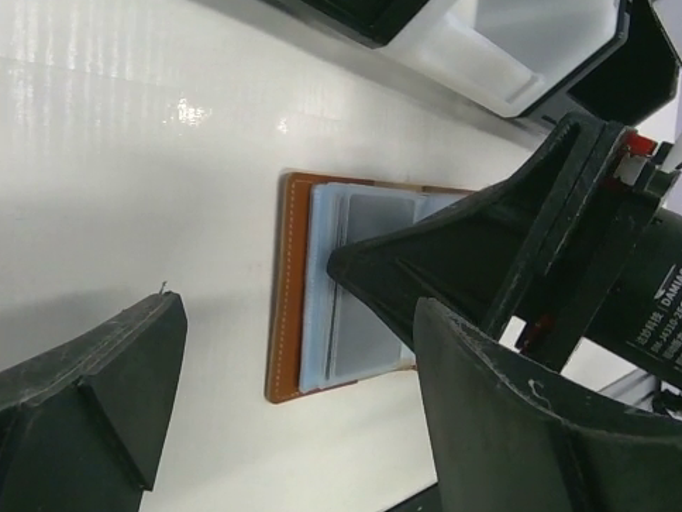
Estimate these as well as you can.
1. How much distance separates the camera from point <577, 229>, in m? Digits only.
0.187
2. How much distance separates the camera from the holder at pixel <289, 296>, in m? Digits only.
0.245
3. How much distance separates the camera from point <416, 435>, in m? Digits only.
0.340
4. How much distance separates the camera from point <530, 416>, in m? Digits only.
0.071
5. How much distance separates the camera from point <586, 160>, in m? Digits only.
0.172
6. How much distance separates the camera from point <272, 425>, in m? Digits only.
0.252
